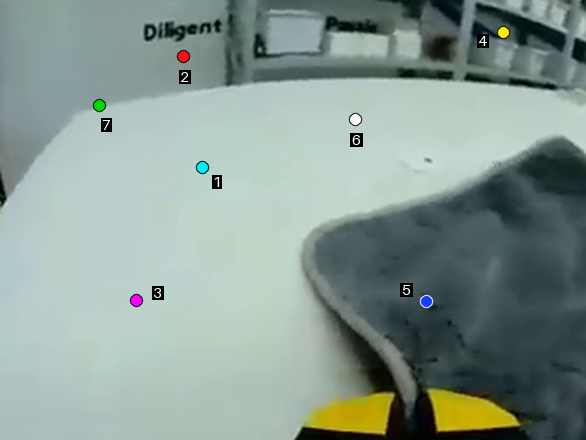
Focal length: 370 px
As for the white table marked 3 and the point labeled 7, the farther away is the point labeled 7.
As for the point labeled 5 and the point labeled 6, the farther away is the point labeled 6.
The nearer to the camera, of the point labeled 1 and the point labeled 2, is the point labeled 1.
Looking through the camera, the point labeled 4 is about 2991 mm away.
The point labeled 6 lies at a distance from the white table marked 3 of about 426 mm.
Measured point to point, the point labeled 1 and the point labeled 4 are 3884 mm apart.
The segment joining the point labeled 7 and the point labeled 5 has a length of 2481 mm.
